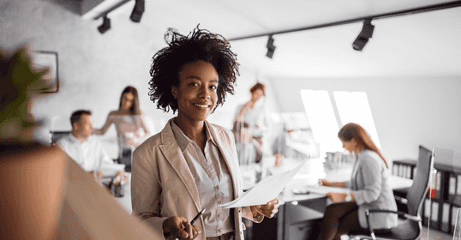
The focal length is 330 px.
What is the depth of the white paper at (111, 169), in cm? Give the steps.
Edges: (99, 169), (124, 169)
Physical size ≈ 19.4 cm
Size in the image = 124 - 99 = 25 px
Distance = focal length * physical size / size in the image = 330 * 19.4 / 25 = 256.1 cm
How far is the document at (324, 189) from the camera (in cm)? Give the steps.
Edges: (305, 187), (348, 192)
Physical size ≈ 33.2 cm
Size in the image = sqrt((348 - 305)^2 + (192 - 187)^2) = 43 px
Distance = focal length * physical size / size in the image = 330 * 33.2 / 43 = 254.8 cm
